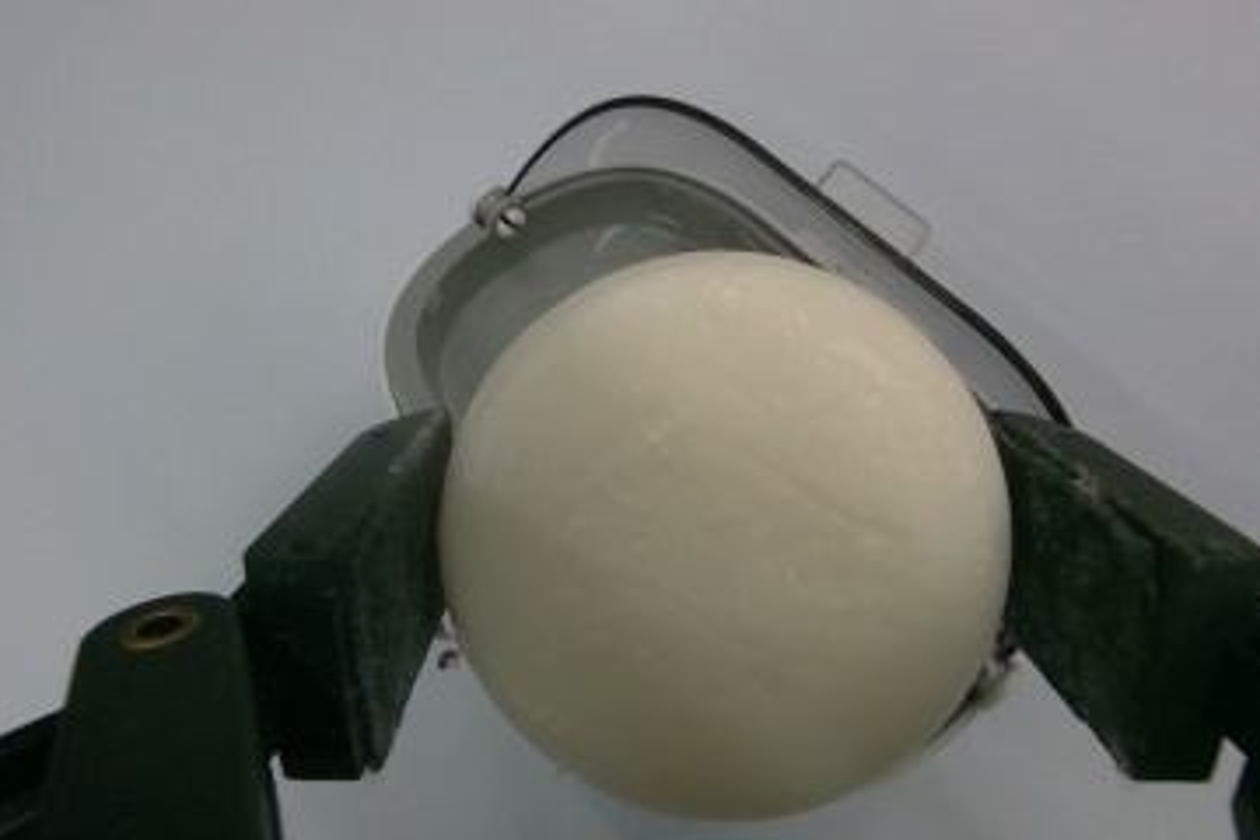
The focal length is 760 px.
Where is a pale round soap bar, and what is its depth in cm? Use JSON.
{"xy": [722, 530], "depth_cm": 7.5}
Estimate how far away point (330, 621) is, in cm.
6.5
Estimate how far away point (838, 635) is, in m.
0.07
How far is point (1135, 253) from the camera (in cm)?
18.5
